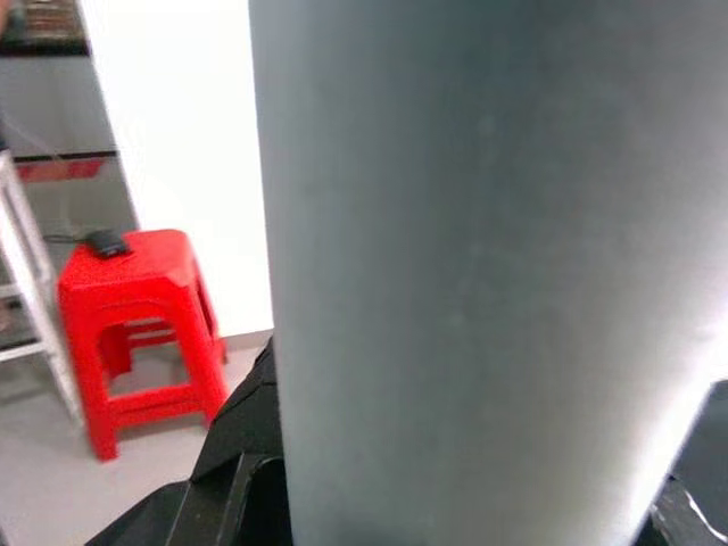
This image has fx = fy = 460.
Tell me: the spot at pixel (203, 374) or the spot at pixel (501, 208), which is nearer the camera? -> The spot at pixel (501, 208)
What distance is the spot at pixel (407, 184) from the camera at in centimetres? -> About 4.2 cm
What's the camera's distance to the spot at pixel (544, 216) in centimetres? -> About 4.0 cm
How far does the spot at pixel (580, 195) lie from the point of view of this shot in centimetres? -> About 4.0 cm
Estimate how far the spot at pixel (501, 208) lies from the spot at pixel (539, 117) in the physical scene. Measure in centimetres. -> About 0.8 cm
